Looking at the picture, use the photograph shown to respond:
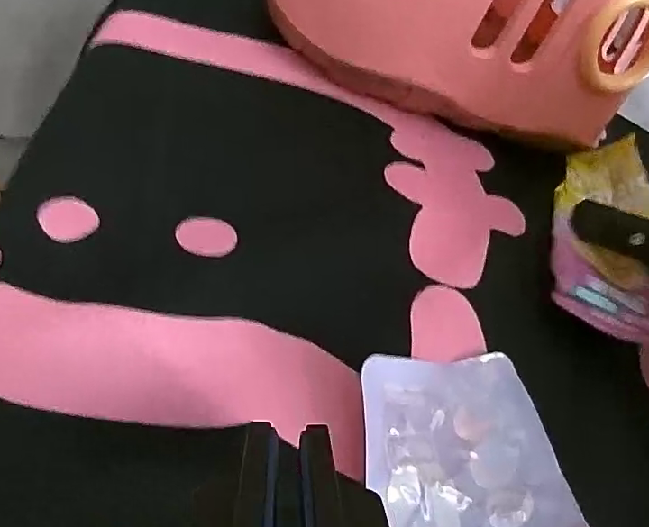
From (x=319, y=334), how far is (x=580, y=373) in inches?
4.36

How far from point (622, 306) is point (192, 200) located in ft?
0.553

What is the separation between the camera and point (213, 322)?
0.510 feet

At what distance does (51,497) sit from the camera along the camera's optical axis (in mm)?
110

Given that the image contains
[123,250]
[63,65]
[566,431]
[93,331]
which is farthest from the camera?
[63,65]

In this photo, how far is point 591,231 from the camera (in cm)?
21.5

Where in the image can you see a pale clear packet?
(462, 460)

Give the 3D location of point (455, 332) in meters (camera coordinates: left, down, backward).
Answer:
(-0.046, 0.024, -0.188)

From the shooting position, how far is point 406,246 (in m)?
0.205

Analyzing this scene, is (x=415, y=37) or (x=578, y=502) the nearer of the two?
(x=578, y=502)

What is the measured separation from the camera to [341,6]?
22.2cm

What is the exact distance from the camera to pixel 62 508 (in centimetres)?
11.0

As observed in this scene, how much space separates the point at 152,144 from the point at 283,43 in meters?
0.108

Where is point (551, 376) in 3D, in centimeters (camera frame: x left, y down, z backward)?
(-8.6, 4.1, -19.3)

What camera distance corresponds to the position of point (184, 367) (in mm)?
144

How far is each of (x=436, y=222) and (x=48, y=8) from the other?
1.512ft

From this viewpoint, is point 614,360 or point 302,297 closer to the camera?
point 302,297

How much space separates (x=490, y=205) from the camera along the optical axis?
0.791 feet
